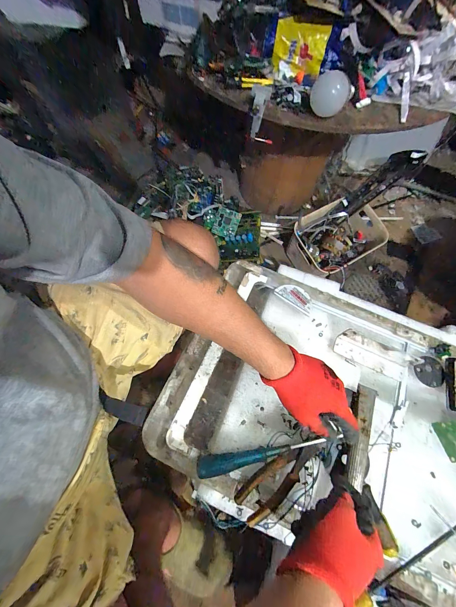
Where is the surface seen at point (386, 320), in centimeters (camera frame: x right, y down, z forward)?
(32.4, 3.5, 51.4)

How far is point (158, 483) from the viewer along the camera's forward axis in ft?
1.945

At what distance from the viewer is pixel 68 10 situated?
717 mm

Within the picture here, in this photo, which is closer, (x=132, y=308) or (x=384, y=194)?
(x=132, y=308)

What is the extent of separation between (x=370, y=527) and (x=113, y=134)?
1315mm

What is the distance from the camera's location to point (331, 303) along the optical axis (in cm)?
52.2

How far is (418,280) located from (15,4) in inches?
61.34

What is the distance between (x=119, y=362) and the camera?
1.300 feet

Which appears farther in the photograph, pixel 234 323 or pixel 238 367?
pixel 238 367

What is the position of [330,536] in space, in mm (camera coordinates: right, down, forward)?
(103, 233, 251)

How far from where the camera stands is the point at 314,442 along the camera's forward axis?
0.393 meters

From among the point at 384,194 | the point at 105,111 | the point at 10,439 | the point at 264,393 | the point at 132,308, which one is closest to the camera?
the point at 10,439

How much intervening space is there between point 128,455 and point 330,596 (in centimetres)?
54.6

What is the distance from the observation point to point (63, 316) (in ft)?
1.148

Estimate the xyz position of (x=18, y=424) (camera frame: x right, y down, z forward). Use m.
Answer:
(-0.190, 0.109, 0.228)

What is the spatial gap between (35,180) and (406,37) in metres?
0.649

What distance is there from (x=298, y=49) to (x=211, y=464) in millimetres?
775

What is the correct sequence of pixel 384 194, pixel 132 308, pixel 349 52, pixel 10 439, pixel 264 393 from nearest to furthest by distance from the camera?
pixel 10 439 < pixel 132 308 < pixel 264 393 < pixel 349 52 < pixel 384 194

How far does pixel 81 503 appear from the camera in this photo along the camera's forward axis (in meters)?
0.360

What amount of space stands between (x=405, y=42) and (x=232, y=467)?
79.8 cm

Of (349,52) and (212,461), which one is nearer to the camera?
(212,461)

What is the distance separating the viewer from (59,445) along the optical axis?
0.877 ft

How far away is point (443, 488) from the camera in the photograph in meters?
0.397
